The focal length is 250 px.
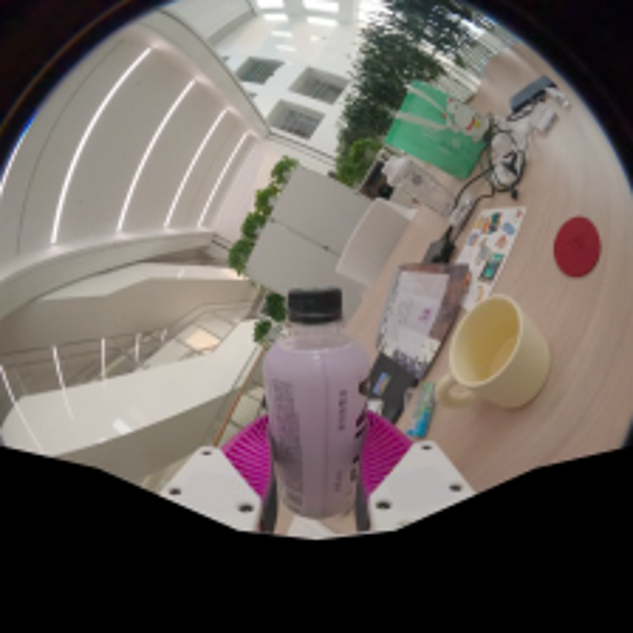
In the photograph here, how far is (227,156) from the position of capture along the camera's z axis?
6.125 metres

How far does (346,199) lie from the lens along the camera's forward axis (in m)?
2.633

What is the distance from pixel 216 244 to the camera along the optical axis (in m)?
7.611

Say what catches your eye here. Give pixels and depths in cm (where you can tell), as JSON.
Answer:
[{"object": "clear plastic bottle", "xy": [315, 391]}, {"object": "red round disc", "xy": [580, 247]}, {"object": "white table", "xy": [552, 425]}, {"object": "pale yellow cup", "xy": [490, 348], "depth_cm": 22.1}]

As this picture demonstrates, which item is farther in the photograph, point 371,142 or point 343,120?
point 343,120

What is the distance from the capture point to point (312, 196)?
266.0 cm

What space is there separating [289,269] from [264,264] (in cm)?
33.4

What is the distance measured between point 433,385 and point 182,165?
22.332ft

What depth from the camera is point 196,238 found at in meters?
6.381

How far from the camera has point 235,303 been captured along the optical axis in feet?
22.971

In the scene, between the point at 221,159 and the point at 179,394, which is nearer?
the point at 179,394

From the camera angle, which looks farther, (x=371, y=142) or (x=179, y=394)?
(x=179, y=394)

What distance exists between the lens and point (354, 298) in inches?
119.25

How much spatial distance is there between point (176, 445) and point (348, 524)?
366.8cm

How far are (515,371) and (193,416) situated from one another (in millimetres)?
3800

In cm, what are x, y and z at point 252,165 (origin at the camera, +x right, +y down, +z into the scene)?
(-211.5, -486.3, 674.6)

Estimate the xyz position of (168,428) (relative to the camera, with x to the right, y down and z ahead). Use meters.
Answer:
(-1.976, 1.489, 2.548)

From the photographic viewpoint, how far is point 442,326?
375 mm
